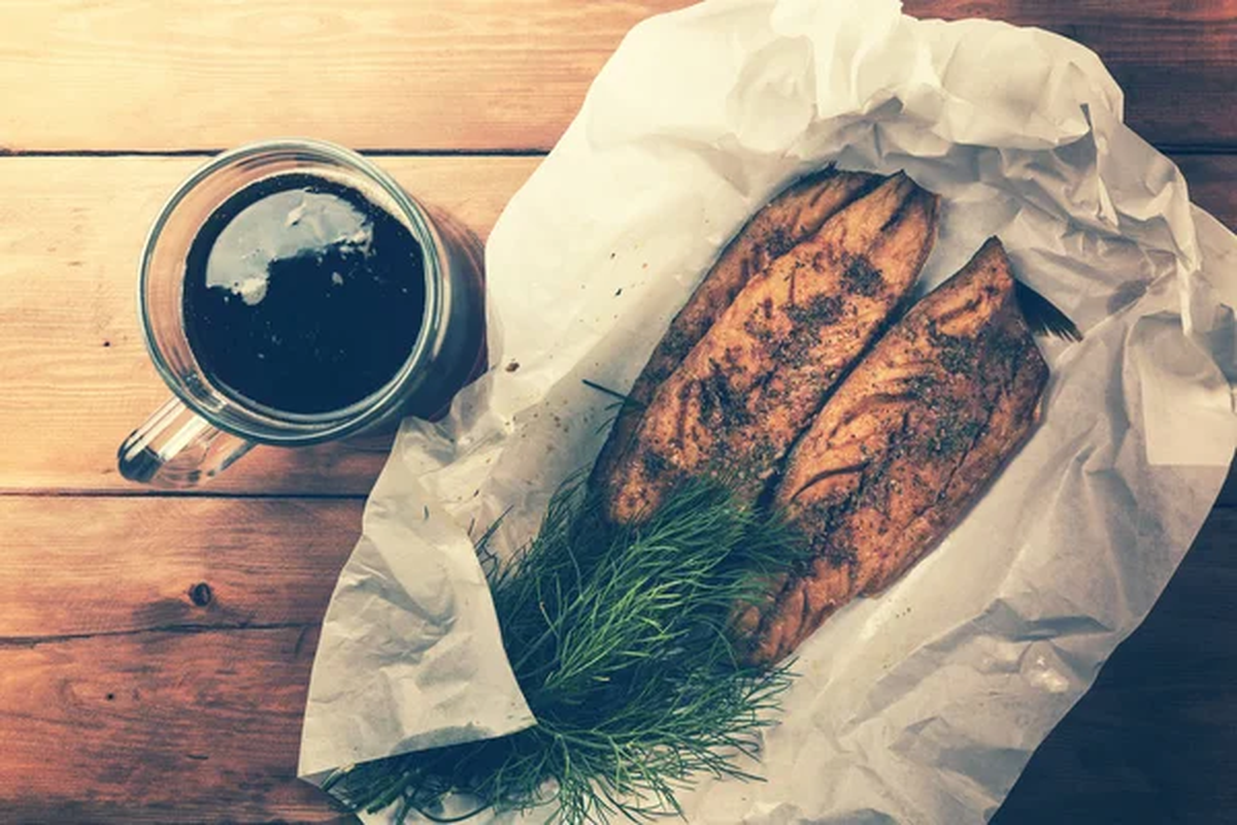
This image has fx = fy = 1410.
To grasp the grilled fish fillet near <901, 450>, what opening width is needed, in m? 0.055
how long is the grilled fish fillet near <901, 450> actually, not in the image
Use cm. 14.4
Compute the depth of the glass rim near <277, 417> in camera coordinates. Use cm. 40.6
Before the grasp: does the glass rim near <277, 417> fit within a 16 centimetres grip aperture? yes
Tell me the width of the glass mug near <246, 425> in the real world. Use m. 0.120
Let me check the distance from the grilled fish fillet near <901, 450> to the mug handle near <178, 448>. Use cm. 22.1
